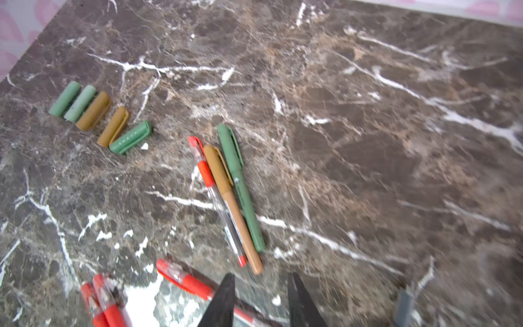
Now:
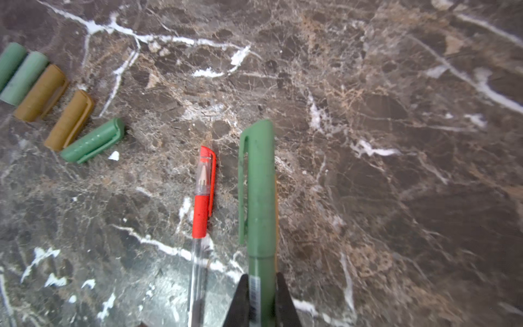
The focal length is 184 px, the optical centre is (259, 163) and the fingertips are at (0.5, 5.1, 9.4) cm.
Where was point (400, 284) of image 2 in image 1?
[337, 199]
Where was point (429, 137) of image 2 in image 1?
[349, 109]
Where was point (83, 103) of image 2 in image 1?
[123, 114]
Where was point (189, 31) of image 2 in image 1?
[193, 62]
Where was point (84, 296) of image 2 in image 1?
[125, 243]
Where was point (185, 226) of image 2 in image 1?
[195, 185]
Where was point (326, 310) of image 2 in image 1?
[292, 223]
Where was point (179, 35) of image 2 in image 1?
[187, 65]
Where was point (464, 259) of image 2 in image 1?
[374, 178]
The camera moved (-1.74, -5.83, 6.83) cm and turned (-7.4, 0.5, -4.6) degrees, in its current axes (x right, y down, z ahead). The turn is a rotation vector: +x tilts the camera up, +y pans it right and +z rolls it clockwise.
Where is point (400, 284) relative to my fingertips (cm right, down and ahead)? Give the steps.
Match in image 1: (337, 199)
Lens distortion: small
With the camera's turn undone = (337, 199) rotated by (7.4, -0.5, 4.6) degrees = (332, 181)
Disparity in y = 181 - 284 = -103 px
Pixels from centre = 181 - 163 = 18 px
Depth = (focal length × move down - pixels from centre × move ahead) / disparity = (184 × (-5.83) - 18 × 6.83) / (-103) = (-1072.72 - 122.94) / (-103) = -1195.66 / (-103) = 11.6 cm
Right of the camera ≈ 9.0 cm
Down from the camera ≈ 7.1 cm
Offset = (right, down, depth) - fingertips = (9.0, 7.1, 11.6) - (0.5, 5.1, 9.4) = (8.5, 2.0, 2.2) cm
Would the fingertips close on that exact spot? no
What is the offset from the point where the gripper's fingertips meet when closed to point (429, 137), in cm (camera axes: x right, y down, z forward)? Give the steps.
Match in image 1: (349, 109)
Lens distortion: small
With the camera's turn undone = (349, 109) rotated by (7.4, -0.5, 4.6) degrees = (356, 90)
Disparity in x = 356 - 429 = -73 px
Pixels from centre = 356 - 259 = 97 px
Depth = (focal length × move right - pixels from centre × move ahead) / disparity = (184 × (-1.74) - 97 × 6.83) / (-73) = (-320.16 - 662.51) / (-73) = -982.67 / (-73) = 13.5 cm
Right of the camera ≈ 12.6 cm
Down from the camera ≈ -1.8 cm
Offset = (right, down, depth) - fingertips = (12.6, -1.8, 13.5) - (0.5, 5.1, 9.4) = (12.1, -6.9, 4.1) cm
Would the fingertips close on that exact spot? no
